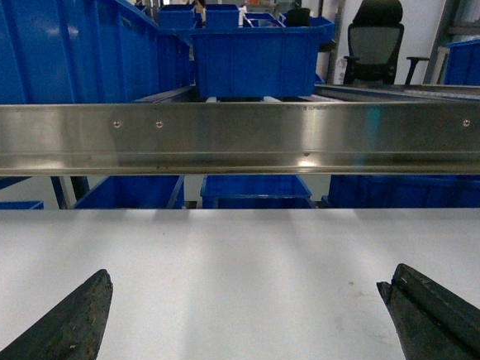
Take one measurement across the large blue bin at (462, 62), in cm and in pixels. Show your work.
Actual span ≈ 14.8 cm
Endpoints: (462, 42), (462, 84)
Span in pixels = 84 - 42 = 42 px
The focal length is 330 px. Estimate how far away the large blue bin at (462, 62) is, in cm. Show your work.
Distance = focal length × actual span / span in pixels = 330 × 14.8 / 42 = 116.3 cm
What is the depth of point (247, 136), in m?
0.45
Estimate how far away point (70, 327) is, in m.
0.08
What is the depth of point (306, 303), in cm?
37.5
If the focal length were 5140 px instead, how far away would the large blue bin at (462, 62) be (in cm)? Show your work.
Distance = focal length × actual span / span in pixels = 5140 × 14.8 / 42 = 1811.2 cm
